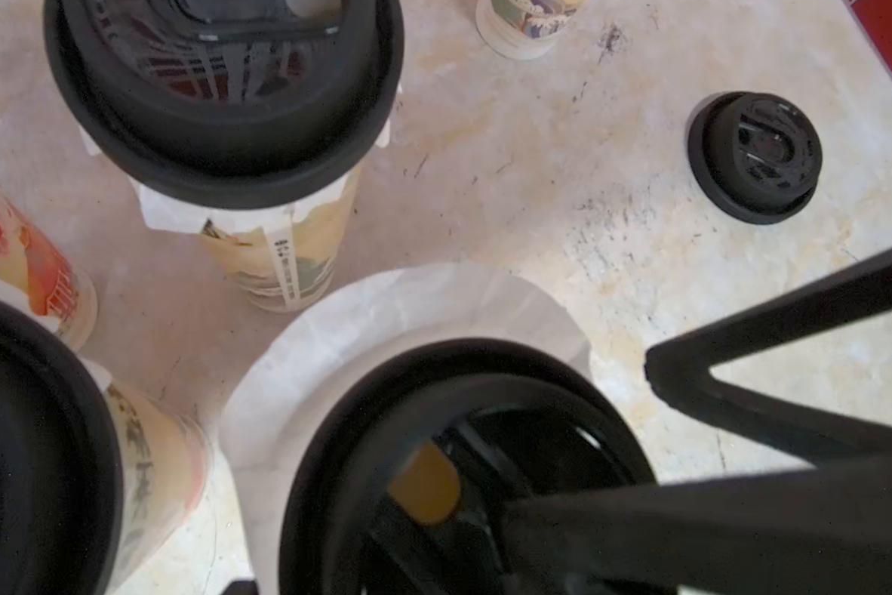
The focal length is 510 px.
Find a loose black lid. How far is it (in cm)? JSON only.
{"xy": [754, 158], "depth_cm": 33.2}
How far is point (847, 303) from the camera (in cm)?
11.5
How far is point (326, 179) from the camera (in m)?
0.129
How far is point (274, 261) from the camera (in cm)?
18.8
